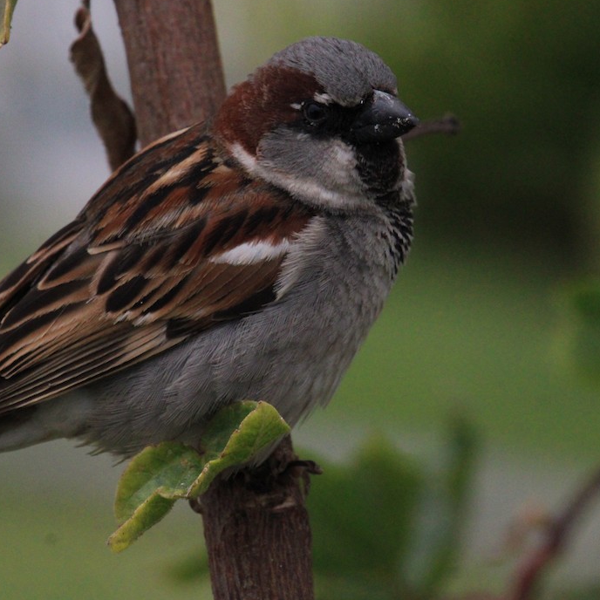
the depth at the yellow-green leaf located at (191, 467)?
(a) 307 mm
(b) 1049 mm
(c) 463 mm
(d) 697 mm
(a) 307 mm
